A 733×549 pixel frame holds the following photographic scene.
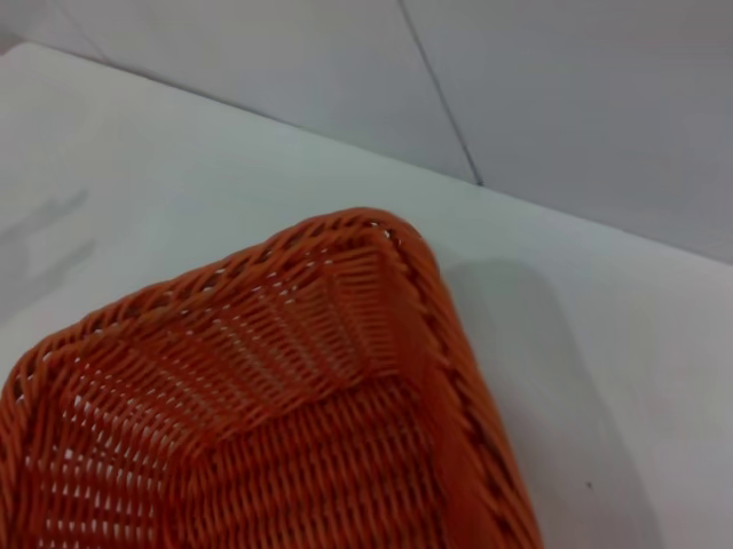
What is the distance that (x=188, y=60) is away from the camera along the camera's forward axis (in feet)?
1.596

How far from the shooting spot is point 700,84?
0.749 ft

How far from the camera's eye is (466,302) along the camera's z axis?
35.7 cm

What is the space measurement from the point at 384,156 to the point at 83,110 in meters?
0.297

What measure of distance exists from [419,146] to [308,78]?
0.250 ft

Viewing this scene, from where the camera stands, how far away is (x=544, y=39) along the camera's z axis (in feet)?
0.836

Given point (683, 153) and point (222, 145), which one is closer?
point (683, 153)

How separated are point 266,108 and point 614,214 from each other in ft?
0.826

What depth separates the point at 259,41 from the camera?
0.399 metres

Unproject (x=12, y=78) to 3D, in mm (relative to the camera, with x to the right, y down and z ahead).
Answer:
(-336, -184, 650)

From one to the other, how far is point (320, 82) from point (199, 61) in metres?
0.125

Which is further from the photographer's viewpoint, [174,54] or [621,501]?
[174,54]

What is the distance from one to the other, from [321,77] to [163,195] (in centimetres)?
16.1

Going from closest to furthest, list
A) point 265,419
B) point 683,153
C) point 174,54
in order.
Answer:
point 683,153 → point 265,419 → point 174,54

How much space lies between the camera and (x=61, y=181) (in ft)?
1.763

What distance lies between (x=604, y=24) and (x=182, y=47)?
0.323 metres

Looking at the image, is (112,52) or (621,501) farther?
(112,52)

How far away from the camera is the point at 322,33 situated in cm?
35.1

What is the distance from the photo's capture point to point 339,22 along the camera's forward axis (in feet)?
1.091

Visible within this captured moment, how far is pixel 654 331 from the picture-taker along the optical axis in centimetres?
31.4

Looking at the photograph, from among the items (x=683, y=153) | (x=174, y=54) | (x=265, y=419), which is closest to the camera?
(x=683, y=153)

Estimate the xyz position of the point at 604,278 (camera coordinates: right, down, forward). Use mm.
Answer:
(111, 1, 336)

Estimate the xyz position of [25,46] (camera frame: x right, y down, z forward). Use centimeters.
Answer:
(-33.6, -22.2, 67.5)
